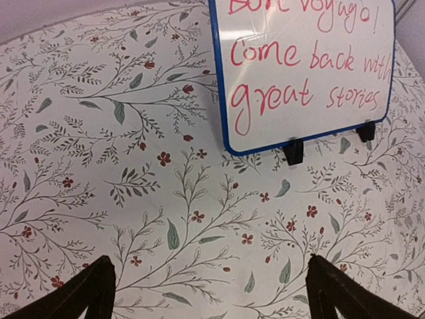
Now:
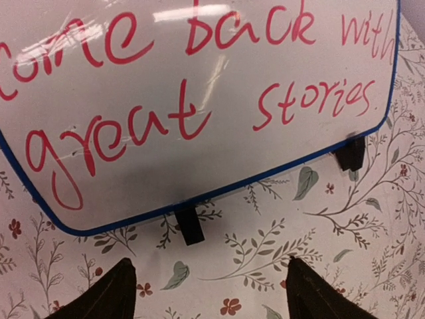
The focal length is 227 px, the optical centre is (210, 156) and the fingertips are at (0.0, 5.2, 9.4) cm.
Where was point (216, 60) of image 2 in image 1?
[318, 72]
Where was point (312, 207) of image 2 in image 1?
[348, 159]
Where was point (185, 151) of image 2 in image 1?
[301, 111]
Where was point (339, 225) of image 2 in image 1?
[363, 173]
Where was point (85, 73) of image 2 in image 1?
[274, 65]
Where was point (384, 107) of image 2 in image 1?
[385, 108]
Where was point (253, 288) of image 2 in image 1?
[322, 201]
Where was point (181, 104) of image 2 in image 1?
[304, 88]
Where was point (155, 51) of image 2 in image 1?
[300, 64]
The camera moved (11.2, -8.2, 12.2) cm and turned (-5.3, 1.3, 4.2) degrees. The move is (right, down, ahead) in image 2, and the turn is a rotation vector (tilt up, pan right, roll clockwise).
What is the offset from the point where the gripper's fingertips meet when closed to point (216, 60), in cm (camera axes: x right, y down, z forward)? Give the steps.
In image 1: (318, 72)
Lens distortion: too large to triangulate
Depth by eye ≈ 10.5 cm
Right of the camera ≈ 0.3 cm
Down from the camera ≈ -4.7 cm
Offset = (right, down, depth) − fingertips = (0.3, -4.7, 10.5) − (0.0, 5.2, 9.4) = (0.3, -9.9, 1.1) cm
Would closing now pinch that exact spot? no
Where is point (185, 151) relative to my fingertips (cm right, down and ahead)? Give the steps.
In image 1: (301, 111)
Lens distortion: too large to triangulate
Depth by eye ≈ 12.7 cm
Right of the camera = (x − centre x) × depth / focal length = (185 − 210) × 12.7 / 227 = -1.4 cm
Down from the camera = (y − centre y) × depth / focal length = (151 − 156) × 12.7 / 227 = -0.3 cm
Offset = (right, down, depth) − fingertips = (-1.4, -0.3, 12.7) − (0.0, 5.2, 9.4) = (-1.4, -5.5, 3.3) cm
Would closing now pinch that exact spot? no
